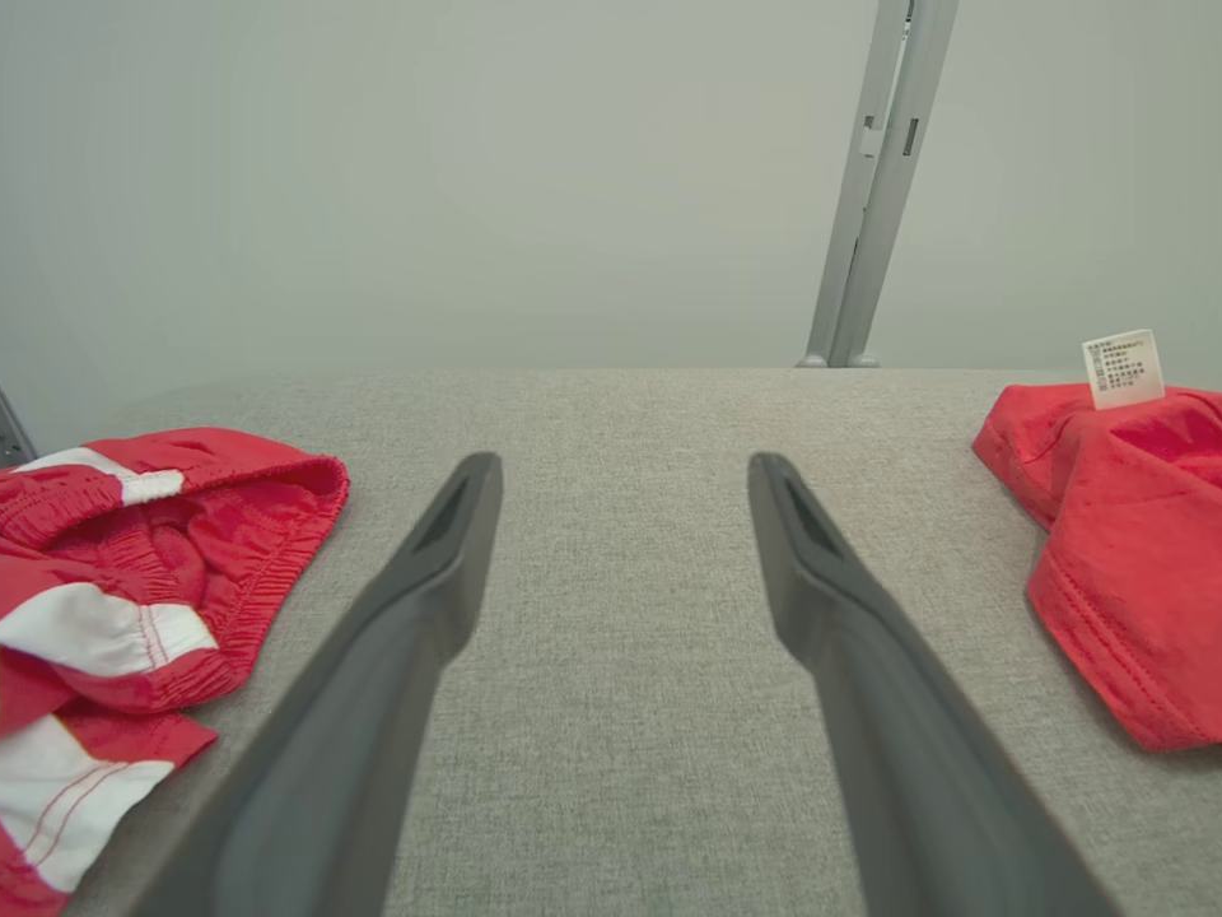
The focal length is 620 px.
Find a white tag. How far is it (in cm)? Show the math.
Pixel: (1120, 358)
Edge pixels: (1117, 335), (1130, 404)
Apparent size = sqrt((1130 - 1117)**2 + (404 - 335)**2) = 70 px
Physical size ~ 3.0 cm
Distance from the camera = focal length * physical size / apparent size = 620 * 3.0 / 70 = 26.6 cm
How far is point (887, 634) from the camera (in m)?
0.07
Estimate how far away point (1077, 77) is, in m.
0.58
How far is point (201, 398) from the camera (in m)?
0.40
